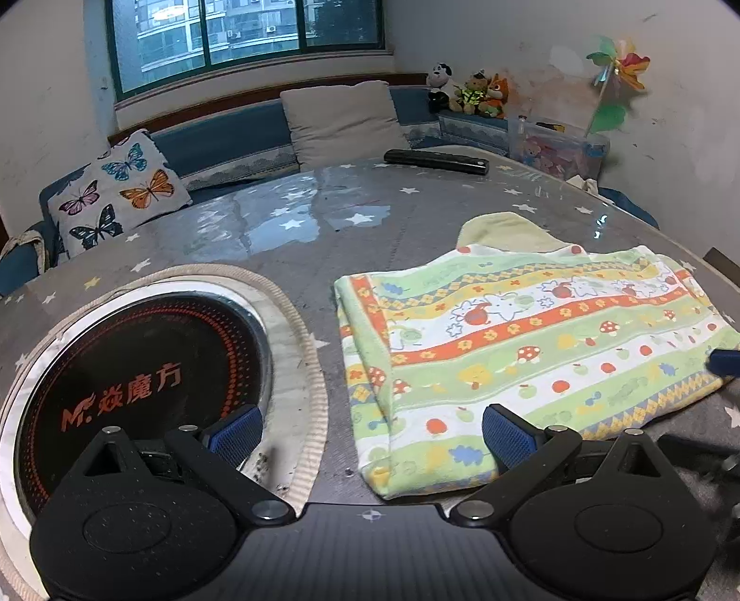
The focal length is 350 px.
d_depth(point [317, 156], the star-patterned table near [300, 228]): 49in
the star-patterned table near [300, 228] ↔ the folded cloth near [536, 342] distance: 10in
far object the plastic box near [560, 148] vs the folded cloth near [536, 342]: The plastic box
deeper object, the black remote near [437, 161] vs the round black cooktop near [134, 379]: The black remote
camera depth of point [360, 171]: 20in
the black remote near [437, 161] to the plastic box near [560, 148] dist: 41in
